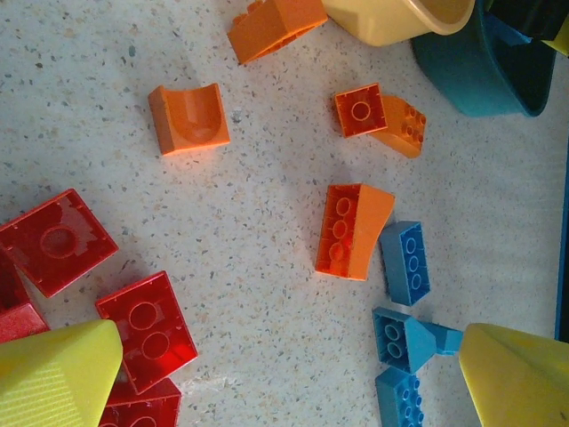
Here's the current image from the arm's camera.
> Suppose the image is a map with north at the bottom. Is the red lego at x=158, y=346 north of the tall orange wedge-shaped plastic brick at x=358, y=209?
Yes
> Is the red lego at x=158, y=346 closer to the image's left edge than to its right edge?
Yes
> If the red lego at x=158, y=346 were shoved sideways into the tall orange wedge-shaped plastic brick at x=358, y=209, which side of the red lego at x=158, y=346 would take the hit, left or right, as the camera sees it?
Right
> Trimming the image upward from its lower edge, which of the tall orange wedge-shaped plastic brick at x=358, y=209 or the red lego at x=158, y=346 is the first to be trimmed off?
The red lego
